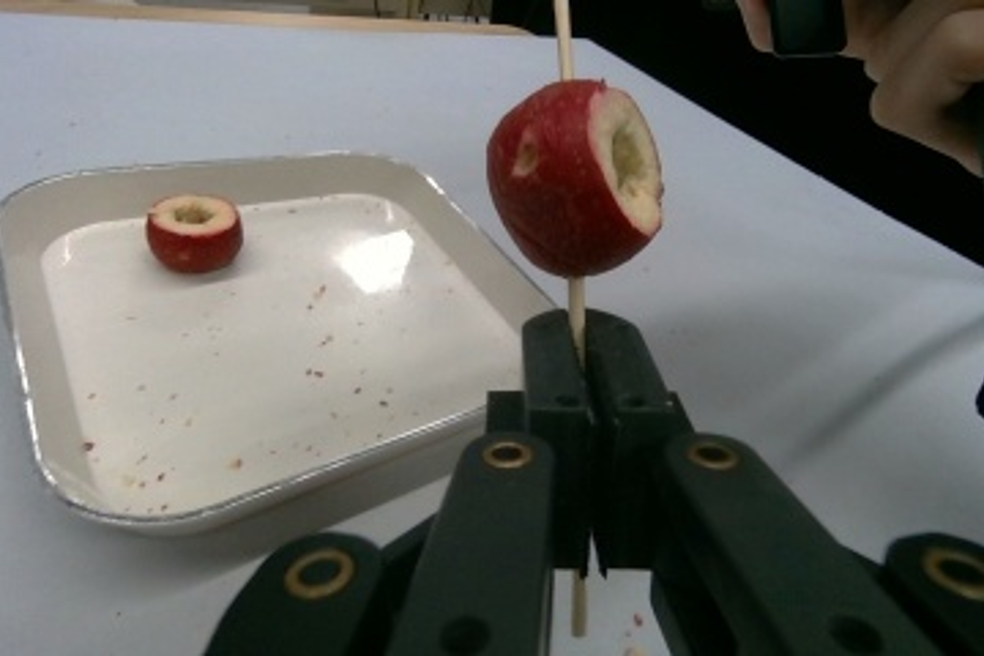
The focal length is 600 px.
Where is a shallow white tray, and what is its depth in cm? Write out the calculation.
Position in the image: (225, 386)
Endpoints: (22, 374), (523, 276)
Apparent size = sqrt((523 - 22)^2 + (374 - 276)^2) = 510 px
Physical size ≈ 15.1 cm
Distance = focal length * physical size / apparent size = 600 * 15.1 / 510 = 17.8 cm
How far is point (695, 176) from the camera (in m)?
0.388
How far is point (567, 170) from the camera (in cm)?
8.2
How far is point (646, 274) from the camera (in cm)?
28.1
